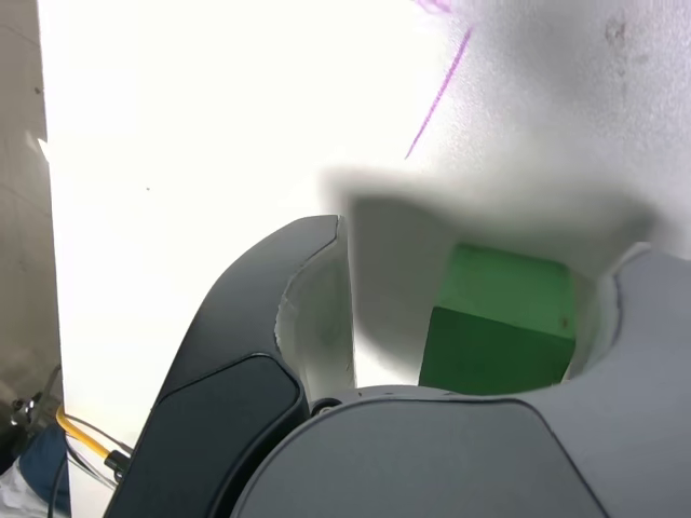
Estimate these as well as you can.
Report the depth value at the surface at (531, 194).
around 135 mm
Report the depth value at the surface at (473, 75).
around 123 mm
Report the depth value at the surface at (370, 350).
around 200 mm
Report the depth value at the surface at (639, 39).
around 105 mm
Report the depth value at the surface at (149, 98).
around 172 mm
